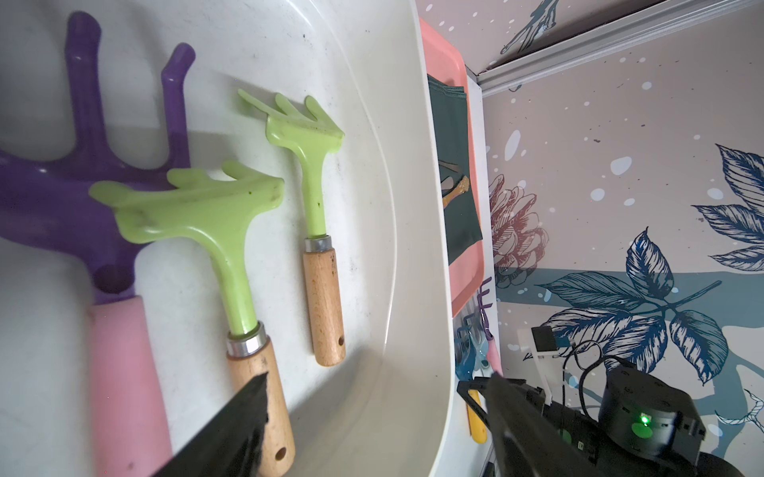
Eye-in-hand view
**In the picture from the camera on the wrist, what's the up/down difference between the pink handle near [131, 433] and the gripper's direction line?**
0.027 m down

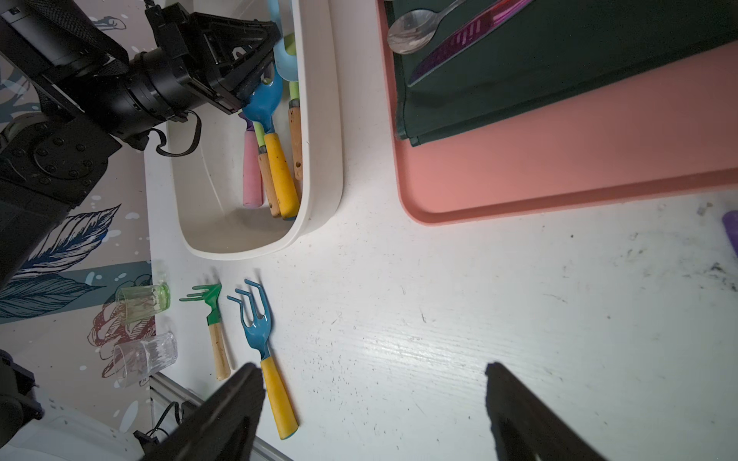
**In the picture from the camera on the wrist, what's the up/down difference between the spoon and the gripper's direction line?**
0.131 m up

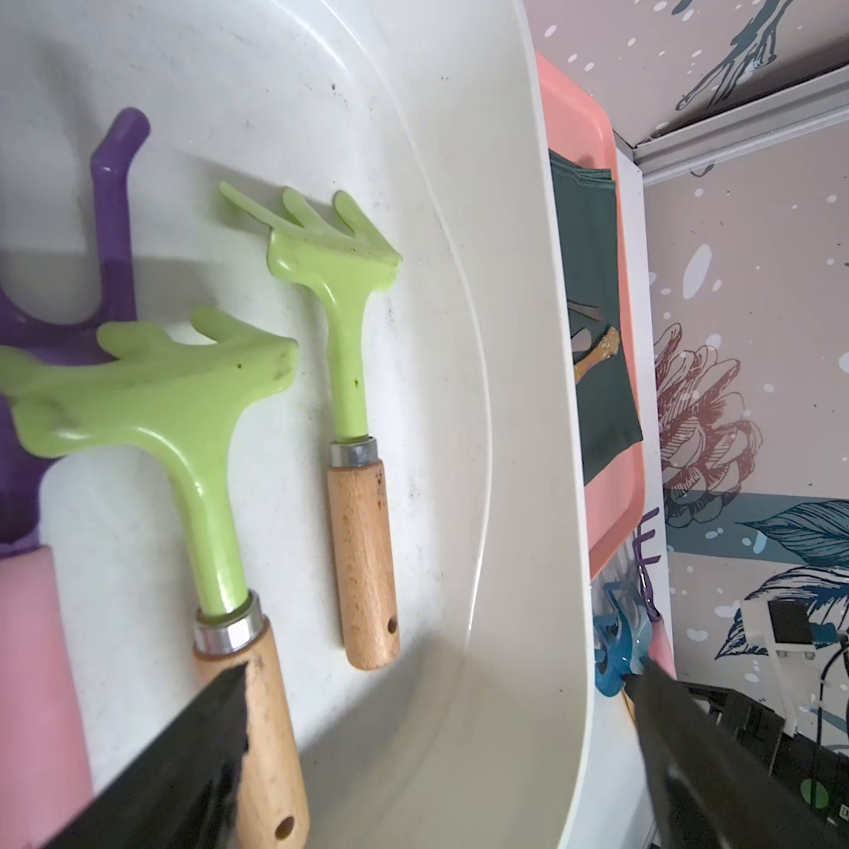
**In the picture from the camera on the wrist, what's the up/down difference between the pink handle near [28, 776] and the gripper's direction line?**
0.030 m down

